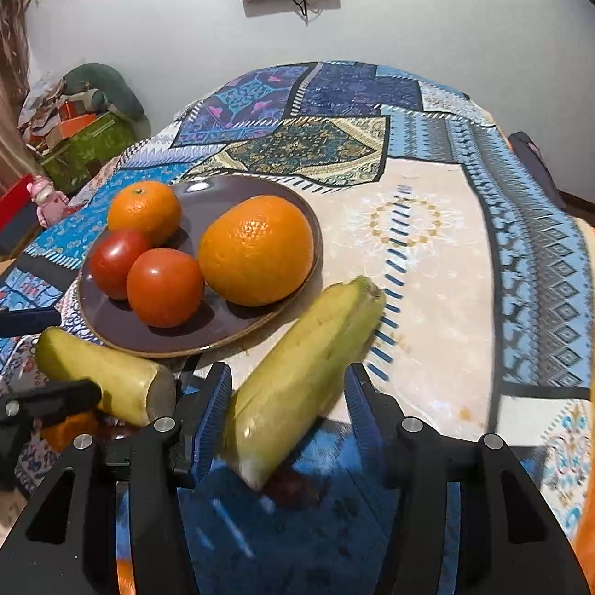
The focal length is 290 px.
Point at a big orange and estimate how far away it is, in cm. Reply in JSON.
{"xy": [257, 253], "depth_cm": 13.9}
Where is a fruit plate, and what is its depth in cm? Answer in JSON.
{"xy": [221, 321], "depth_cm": 16.9}
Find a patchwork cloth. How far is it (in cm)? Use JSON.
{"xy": [497, 334], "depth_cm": 12.5}
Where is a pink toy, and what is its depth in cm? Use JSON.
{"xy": [52, 203], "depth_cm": 69.7}
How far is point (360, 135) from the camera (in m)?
0.327
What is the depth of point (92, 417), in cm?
12.8
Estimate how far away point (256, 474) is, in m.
0.098
